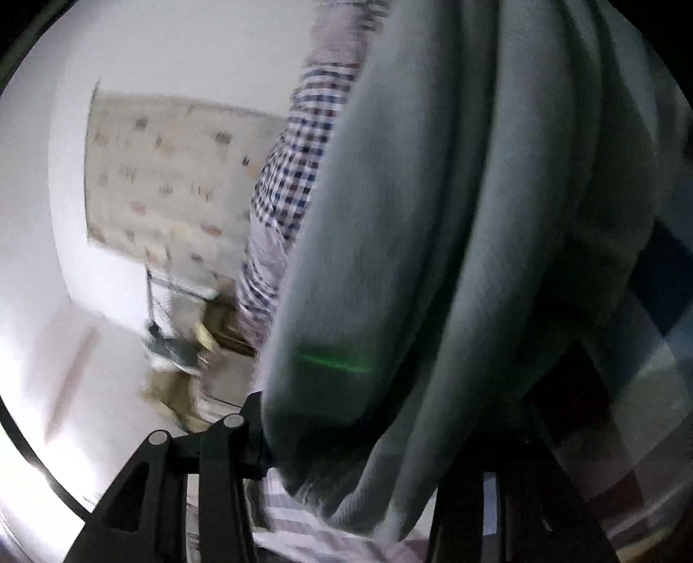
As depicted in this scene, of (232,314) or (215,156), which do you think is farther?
(232,314)

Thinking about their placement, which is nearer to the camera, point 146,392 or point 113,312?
point 146,392

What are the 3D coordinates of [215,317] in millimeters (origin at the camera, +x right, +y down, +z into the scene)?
(-848, 125, 1649)

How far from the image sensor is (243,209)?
143.3 cm

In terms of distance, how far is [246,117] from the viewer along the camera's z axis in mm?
1086

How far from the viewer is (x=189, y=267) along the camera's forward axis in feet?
5.417

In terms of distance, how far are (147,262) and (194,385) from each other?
98.2 cm

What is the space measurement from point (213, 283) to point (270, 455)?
1.898 metres

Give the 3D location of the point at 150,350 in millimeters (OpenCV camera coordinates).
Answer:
(-1387, 378, 1556)

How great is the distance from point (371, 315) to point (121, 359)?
9.073 ft

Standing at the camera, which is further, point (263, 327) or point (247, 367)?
point (247, 367)

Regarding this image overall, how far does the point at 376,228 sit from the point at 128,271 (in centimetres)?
230.7

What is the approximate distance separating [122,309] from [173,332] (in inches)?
28.51

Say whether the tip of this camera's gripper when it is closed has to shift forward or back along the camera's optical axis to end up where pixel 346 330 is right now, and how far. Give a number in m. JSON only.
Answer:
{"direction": "back", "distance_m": 0.063}

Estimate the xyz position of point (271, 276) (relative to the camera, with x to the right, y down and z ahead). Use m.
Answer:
(-0.287, -0.088, 1.063)

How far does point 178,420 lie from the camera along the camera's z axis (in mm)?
1505

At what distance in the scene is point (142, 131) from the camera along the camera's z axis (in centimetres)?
101.3

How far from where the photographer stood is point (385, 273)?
61mm

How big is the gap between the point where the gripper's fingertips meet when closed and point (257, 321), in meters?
1.119

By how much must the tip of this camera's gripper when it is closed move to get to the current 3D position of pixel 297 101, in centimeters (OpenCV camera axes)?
(-16.1, -74.2, 63.2)

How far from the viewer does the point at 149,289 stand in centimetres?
157.0

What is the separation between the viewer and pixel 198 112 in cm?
102.0

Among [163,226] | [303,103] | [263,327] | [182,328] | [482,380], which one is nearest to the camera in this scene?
[482,380]

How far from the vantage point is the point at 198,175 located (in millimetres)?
1267

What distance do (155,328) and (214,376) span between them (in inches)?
28.84

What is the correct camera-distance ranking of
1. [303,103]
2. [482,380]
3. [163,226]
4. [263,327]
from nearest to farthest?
1. [482,380]
2. [303,103]
3. [263,327]
4. [163,226]

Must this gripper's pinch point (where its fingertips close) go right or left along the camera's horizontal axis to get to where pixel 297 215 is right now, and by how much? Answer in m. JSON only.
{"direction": "left", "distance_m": 0.161}
